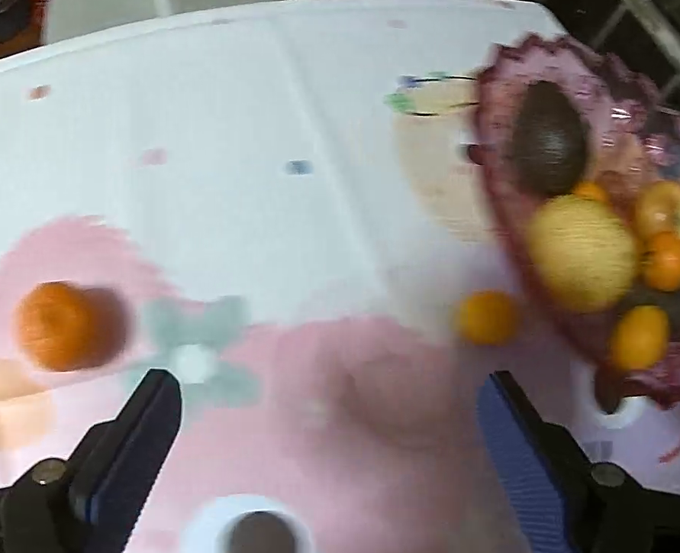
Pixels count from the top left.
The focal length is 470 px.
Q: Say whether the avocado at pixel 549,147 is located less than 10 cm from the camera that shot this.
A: No.
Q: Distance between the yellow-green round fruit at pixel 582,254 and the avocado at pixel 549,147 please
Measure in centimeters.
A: 7.2
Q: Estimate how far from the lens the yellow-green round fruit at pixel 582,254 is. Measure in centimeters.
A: 22.8
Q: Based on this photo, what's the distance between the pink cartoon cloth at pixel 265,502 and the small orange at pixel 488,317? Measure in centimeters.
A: 15.4
